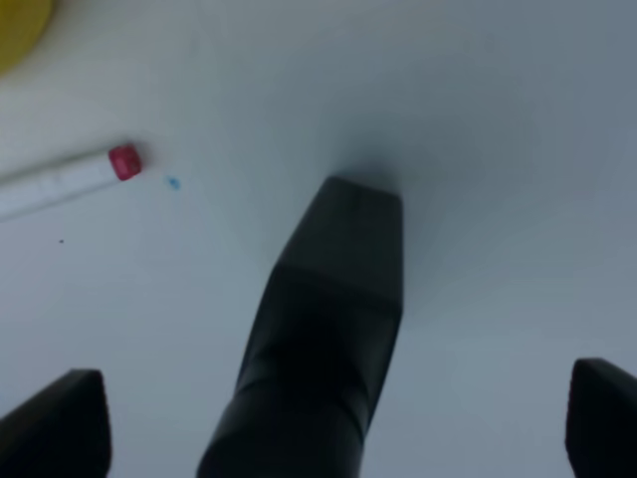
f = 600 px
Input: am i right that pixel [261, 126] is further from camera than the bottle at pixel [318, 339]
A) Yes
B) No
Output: A
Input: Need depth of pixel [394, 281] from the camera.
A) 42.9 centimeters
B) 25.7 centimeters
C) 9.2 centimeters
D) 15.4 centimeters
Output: D
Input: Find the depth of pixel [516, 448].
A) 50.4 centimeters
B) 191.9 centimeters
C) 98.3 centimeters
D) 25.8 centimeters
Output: D
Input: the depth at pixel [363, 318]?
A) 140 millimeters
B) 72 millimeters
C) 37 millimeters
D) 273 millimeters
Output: A
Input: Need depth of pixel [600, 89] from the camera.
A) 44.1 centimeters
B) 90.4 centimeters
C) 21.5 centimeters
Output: C
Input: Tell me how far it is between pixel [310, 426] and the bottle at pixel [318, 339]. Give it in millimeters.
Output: 27 millimeters
